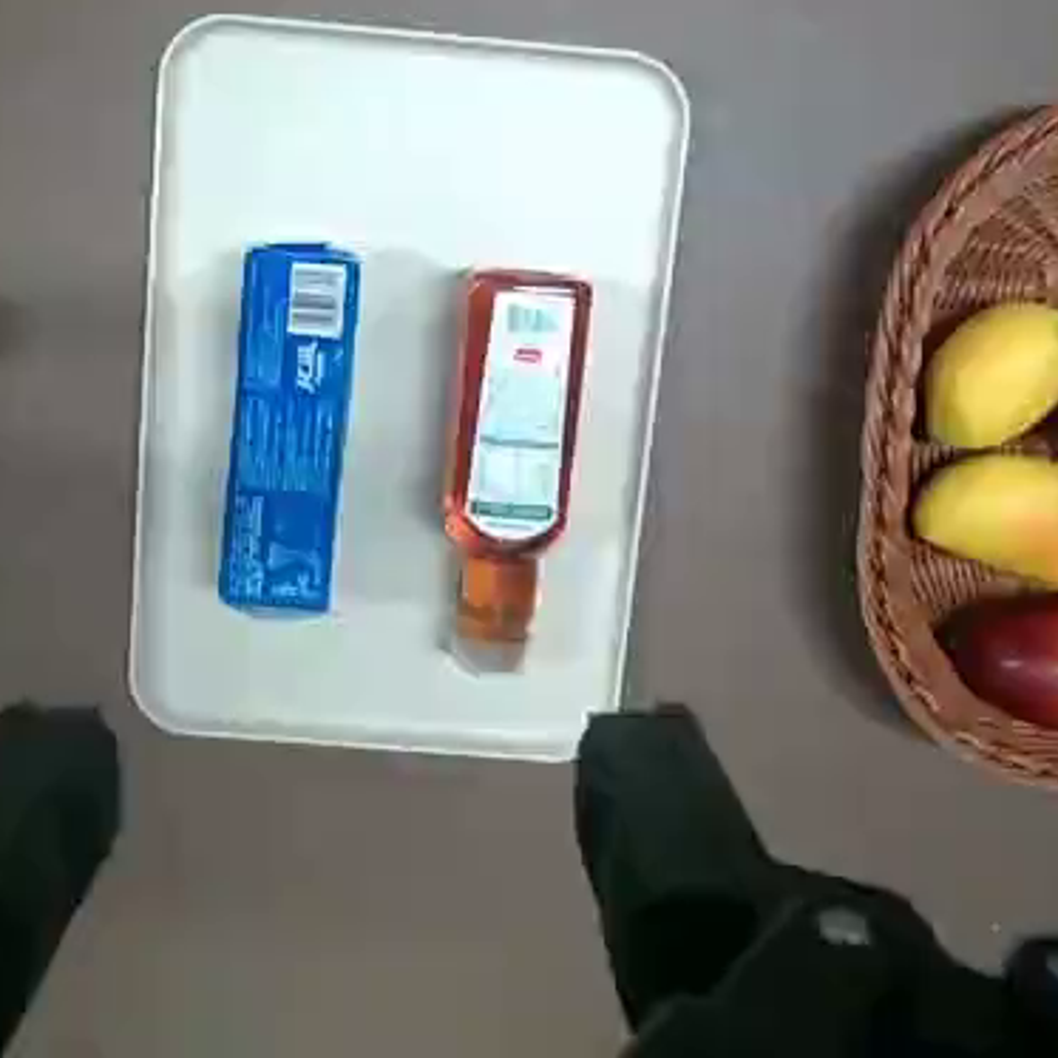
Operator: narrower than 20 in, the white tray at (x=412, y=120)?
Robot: yep
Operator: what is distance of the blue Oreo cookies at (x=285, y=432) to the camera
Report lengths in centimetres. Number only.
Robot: 52.1
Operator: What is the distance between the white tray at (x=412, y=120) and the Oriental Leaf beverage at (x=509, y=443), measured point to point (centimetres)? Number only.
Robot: 17.1
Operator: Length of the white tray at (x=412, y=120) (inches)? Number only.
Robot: 15.1
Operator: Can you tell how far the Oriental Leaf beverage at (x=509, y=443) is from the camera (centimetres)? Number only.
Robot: 51.9
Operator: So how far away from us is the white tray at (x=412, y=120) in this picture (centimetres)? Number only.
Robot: 55.4
